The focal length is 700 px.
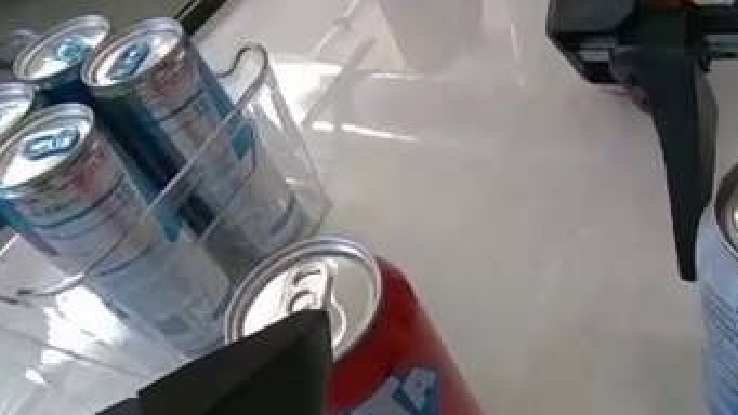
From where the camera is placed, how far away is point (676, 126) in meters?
0.22

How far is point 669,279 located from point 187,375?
30.1cm

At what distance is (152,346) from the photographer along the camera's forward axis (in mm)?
433

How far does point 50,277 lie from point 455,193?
11.04 inches

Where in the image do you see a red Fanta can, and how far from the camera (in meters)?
(377,392), 0.229 meters

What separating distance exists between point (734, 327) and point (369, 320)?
4.55 inches

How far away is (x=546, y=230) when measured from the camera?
1.250 ft

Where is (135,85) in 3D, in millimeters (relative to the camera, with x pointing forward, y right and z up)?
(351, -106, 57)

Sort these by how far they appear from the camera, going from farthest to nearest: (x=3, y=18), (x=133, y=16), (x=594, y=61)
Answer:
(x=3, y=18), (x=133, y=16), (x=594, y=61)

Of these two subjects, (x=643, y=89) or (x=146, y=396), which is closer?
(x=146, y=396)

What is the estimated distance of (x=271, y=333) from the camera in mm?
98

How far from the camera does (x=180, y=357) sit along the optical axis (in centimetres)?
40.0

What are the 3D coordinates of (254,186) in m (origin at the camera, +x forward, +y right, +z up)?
(0.400, -0.060, 0.011)

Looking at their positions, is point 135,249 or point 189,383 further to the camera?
point 135,249

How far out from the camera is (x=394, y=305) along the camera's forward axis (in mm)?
232

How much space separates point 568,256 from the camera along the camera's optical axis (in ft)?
1.20

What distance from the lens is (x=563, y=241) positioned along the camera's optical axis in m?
0.37

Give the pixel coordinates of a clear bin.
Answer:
[269, 85]

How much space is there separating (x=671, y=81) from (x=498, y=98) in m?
0.26
